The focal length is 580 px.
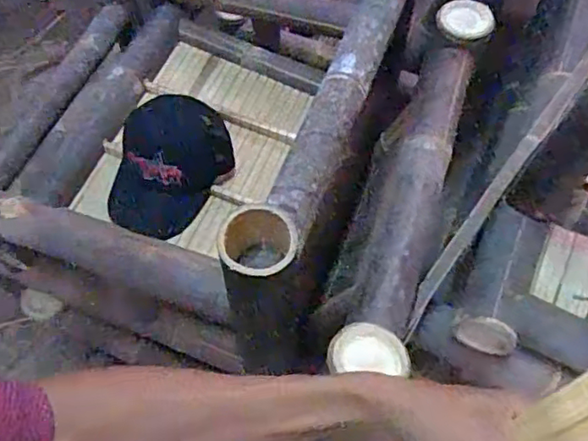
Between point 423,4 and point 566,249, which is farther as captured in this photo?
point 423,4

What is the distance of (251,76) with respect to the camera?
1.079 m

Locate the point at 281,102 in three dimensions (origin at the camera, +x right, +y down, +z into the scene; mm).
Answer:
(-25, -219, 1060)

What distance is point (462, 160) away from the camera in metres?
0.843

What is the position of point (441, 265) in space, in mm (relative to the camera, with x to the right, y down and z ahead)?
(199, 59, 829)

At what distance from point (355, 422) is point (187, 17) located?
0.875m

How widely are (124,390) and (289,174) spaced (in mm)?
382

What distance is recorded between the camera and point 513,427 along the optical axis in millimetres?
383

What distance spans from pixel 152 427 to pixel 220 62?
82.4cm

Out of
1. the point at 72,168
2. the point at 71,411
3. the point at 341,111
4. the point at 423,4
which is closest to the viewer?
the point at 71,411

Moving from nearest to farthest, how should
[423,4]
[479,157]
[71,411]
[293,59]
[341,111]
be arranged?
[71,411] < [341,111] < [479,157] < [293,59] < [423,4]

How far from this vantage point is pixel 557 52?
1.080 m

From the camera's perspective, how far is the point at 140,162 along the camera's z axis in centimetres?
93.1

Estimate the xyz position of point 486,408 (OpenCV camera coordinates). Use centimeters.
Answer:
(11.9, 11.7, 39.2)

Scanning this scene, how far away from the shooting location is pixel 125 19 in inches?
42.33

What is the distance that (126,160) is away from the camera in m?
0.933

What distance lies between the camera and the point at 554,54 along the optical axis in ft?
3.507

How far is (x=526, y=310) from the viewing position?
85.2 centimetres

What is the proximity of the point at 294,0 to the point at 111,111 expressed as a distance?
1.287ft

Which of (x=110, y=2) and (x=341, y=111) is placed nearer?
(x=341, y=111)

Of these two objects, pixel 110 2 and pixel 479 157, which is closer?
pixel 479 157

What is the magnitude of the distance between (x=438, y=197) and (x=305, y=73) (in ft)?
1.275

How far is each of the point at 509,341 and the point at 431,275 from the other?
0.425ft
